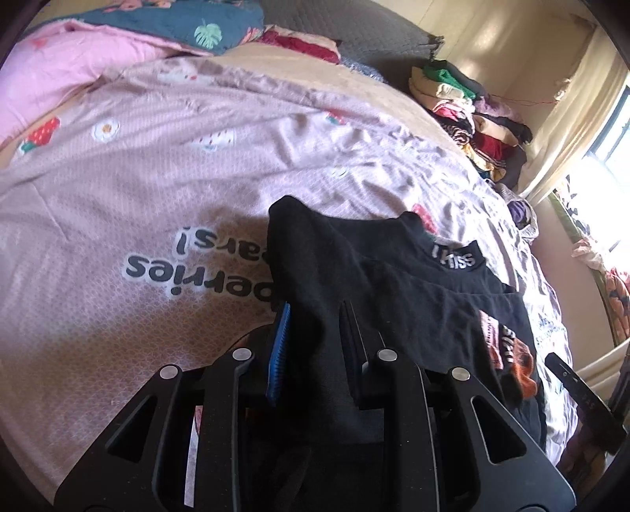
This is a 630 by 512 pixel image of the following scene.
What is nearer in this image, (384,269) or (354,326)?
(354,326)

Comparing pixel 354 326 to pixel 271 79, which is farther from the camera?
pixel 271 79

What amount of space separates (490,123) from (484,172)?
37.2 centimetres

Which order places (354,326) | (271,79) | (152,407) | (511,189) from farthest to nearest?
(511,189) → (271,79) → (354,326) → (152,407)

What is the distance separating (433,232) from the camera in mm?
304

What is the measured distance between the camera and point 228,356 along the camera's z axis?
75 mm

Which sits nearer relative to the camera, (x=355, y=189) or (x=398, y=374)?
(x=398, y=374)

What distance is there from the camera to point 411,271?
0.212m

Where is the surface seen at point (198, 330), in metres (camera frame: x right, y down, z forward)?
(-0.070, 0.048, 0.129)

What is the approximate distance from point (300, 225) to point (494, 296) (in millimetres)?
275

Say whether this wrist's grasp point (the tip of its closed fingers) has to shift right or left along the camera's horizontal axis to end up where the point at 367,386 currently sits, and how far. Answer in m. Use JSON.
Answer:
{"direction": "right", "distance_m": 0.017}

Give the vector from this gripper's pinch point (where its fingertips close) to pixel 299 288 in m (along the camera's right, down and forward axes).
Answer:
(-0.008, -0.013, 0.009)

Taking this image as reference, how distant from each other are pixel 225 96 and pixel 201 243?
0.281m

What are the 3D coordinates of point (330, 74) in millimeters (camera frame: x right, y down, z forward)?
(69, -734, 813)

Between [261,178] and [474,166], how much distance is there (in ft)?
5.544

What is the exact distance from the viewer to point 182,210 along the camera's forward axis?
16.8cm

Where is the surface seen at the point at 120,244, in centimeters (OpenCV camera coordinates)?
(-13.7, -0.5, 13.2)

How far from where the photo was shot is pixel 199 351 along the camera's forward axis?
4.82 inches

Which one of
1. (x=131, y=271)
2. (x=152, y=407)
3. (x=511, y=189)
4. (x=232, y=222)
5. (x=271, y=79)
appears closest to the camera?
(x=152, y=407)

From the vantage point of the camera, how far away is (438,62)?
1108 mm

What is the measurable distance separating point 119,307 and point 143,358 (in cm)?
3.6

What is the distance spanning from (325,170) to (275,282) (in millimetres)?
170

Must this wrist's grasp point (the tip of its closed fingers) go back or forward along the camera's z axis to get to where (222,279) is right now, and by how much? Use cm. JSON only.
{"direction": "forward", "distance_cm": 2.4}

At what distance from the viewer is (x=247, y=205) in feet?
0.636

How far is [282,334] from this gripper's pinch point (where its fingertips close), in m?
0.039

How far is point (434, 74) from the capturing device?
3.710 feet

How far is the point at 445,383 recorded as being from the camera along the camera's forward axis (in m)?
0.062
